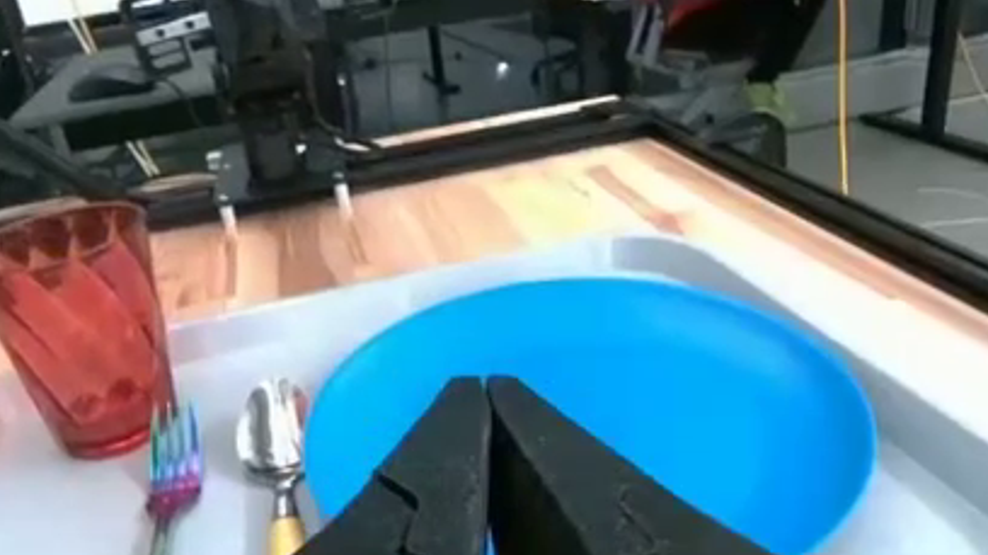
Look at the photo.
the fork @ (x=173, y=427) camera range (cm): 40.1
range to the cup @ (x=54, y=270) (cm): 34.5
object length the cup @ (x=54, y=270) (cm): 12.6
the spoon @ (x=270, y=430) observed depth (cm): 37.1
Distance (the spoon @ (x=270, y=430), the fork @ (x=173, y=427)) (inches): 2.5
